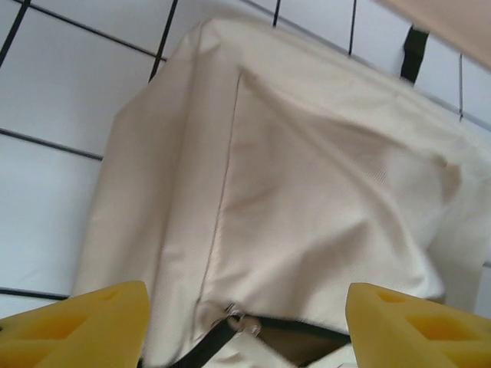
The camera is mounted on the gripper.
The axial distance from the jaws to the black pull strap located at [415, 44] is 37.5 cm.
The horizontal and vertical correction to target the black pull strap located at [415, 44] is 22.5 cm right and 6.4 cm up.
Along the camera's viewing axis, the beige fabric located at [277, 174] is 19.3 cm out.
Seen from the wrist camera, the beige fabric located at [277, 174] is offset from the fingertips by 1.9 cm right.
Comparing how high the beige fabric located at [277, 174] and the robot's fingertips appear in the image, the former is higher.
